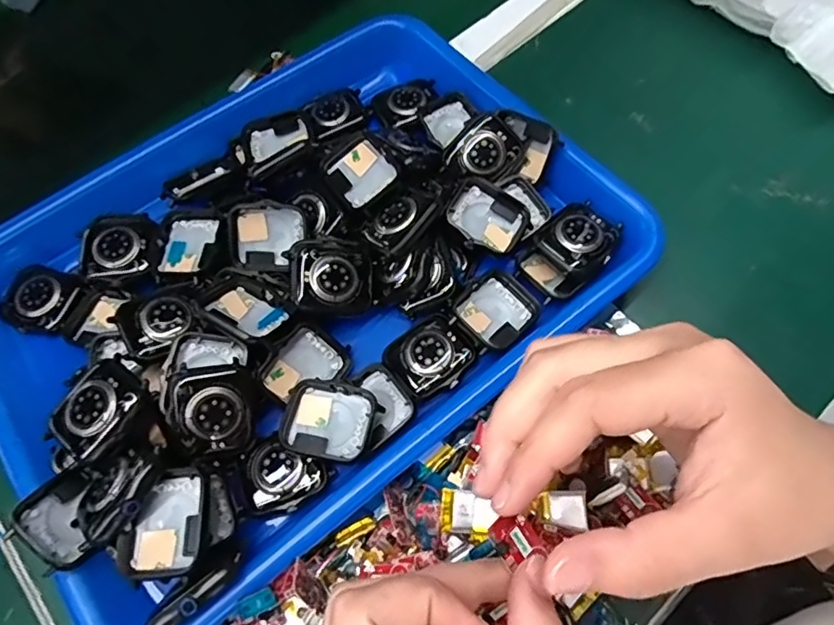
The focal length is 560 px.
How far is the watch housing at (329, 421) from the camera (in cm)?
26.7
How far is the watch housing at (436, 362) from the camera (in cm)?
28.3
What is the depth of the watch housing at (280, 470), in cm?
26.1
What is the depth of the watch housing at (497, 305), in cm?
29.0
